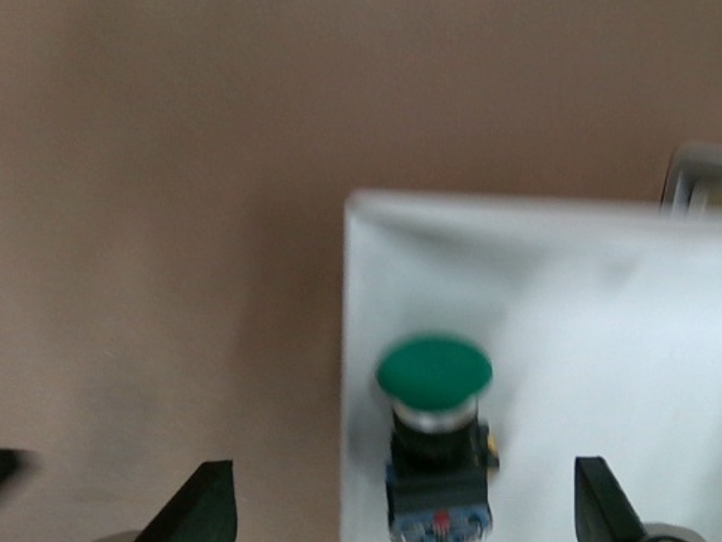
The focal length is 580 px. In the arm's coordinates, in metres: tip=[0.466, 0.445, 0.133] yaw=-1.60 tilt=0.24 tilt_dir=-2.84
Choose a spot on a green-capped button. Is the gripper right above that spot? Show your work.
Green-capped button: pixel (431, 372)
Going straight down, the gripper lands at: (402, 386)
Offset right in the picture: about 0.011 m
Offset up in the picture: about 0.001 m
Picture right, in the arm's axes = (cos(yaw), sin(yaw)) = (cos(-1.60), sin(-1.60)) = (-0.029, -1.000)
Picture up, in the arm's axes = (-sin(yaw), cos(yaw)) = (1.000, -0.029)
Move = offset right * picture right + offset up * picture up = 0.011 * (-0.029, -1.000) + 0.001 * (1.000, -0.029) = (0.001, -0.011) m
New position = tip + move = (0.466, 0.445) + (0.001, -0.011) = (0.467, 0.434) m
Distance to move = sqrt(0.001^2 + (-0.011)^2) = 0.011 m
Lined up (within 0.02 m)? 0.011 < 0.02, so yes
